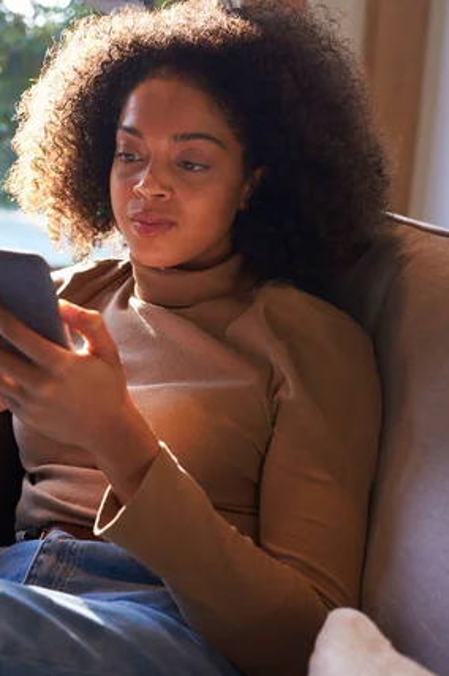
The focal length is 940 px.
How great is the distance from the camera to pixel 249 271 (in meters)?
1.18

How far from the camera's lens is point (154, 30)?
119 cm

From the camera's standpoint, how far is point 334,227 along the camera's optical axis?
116cm

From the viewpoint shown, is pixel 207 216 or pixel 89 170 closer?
pixel 207 216

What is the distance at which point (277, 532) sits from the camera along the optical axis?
919 millimetres

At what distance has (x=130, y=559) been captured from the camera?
0.97 meters

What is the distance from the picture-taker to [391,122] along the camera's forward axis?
2421 mm

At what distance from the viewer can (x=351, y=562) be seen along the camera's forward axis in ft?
2.99

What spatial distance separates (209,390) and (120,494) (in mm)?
218

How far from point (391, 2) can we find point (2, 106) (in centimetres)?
101

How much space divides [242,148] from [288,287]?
18 centimetres

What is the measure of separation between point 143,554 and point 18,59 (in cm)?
175

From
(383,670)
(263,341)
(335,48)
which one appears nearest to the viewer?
(383,670)

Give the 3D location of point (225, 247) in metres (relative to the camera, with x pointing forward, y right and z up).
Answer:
(1.18, 0.00, 0.11)

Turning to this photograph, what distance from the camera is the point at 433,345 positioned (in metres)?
0.93

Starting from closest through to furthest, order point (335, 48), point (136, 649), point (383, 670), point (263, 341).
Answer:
point (383, 670)
point (136, 649)
point (263, 341)
point (335, 48)

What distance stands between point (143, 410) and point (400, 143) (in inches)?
62.2

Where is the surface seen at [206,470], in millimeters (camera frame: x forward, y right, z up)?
(999, -19, -140)

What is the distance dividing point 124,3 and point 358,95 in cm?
52

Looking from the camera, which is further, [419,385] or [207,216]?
[207,216]

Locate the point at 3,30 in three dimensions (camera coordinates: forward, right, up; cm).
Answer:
(225, -53, 74)

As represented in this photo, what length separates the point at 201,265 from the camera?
46.1 inches

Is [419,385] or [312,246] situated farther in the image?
[312,246]
